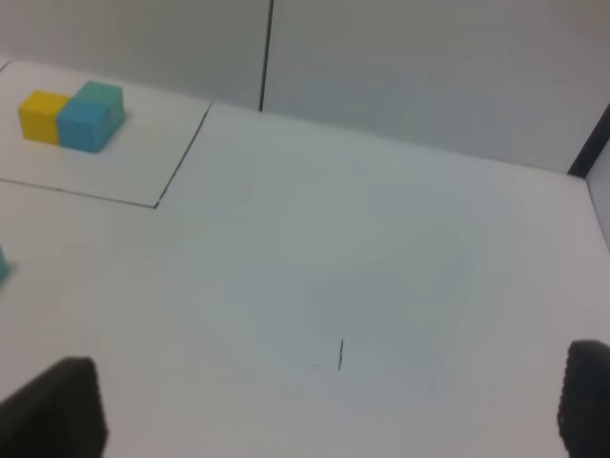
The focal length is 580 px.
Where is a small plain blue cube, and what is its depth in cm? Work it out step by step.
Pixel: (83, 121)
Edge pixels: (78, 149), (88, 102)
Span in the image = √((88 − 78)² + (149 − 102)²) = 48 px
Physical span ≈ 5.2 cm
Distance = focal length × physical span / span in the image = 580 × 5.2 / 48 = 62.8 cm
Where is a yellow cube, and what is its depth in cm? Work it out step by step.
Pixel: (41, 107)
Edge pixels: (36, 140), (46, 92)
Span in the image = √((46 − 36)² + (140 − 92)²) = 49 px
Physical span ≈ 5.4 cm
Distance = focal length × physical span / span in the image = 580 × 5.4 / 49 = 63.9 cm
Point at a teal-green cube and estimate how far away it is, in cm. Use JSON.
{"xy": [105, 94], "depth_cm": 65.0}
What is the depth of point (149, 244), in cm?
54.2
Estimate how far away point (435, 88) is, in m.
0.69
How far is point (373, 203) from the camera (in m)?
0.64
